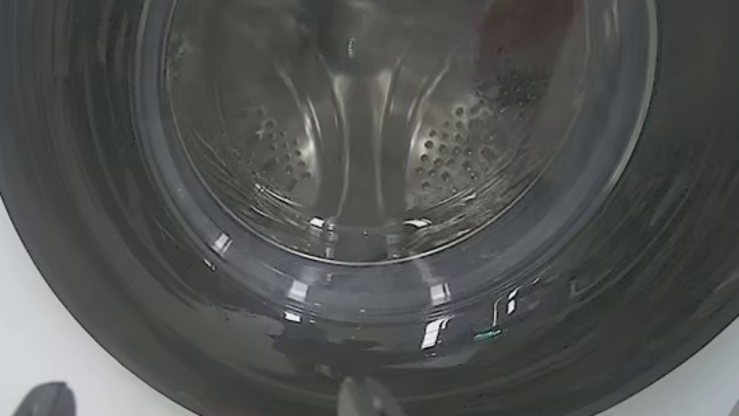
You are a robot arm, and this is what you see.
How far would I have to move to get from the surface at [164, 3] to the perforated steel drum @ [370, 143] in a straight line?
(1) 0.073 metres (2) 0.299 metres (3) 0.148 metres (4) 0.036 metres
(3) 0.148 metres
i need the depth for the perforated steel drum @ [370, 143]
(1) 0.825 metres (2) 3.001 metres (3) 0.432 metres (4) 1.573 metres
(3) 0.432 metres
Please tell me the depth of the surface at [319, 236] as seen from the camera.
(1) 0.454 metres (2) 0.100 metres (3) 0.213 metres (4) 0.966 metres
(1) 0.454 metres
How much distance separates the camera from the surface at [344, 275]?
(1) 0.460 metres (2) 0.306 metres
(1) 0.460 metres
